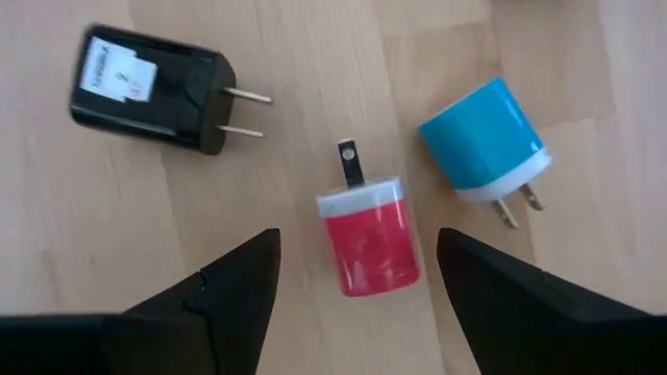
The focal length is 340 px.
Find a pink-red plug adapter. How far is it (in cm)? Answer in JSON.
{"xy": [368, 234], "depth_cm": 10.7}
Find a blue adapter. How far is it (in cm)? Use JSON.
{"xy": [485, 141], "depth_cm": 11.0}
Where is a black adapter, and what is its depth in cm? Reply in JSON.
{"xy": [150, 89], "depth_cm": 9.6}
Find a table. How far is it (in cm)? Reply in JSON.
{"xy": [125, 198], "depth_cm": 12.7}
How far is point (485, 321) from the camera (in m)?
0.08
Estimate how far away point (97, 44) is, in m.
0.09
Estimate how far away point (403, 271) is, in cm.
10.8
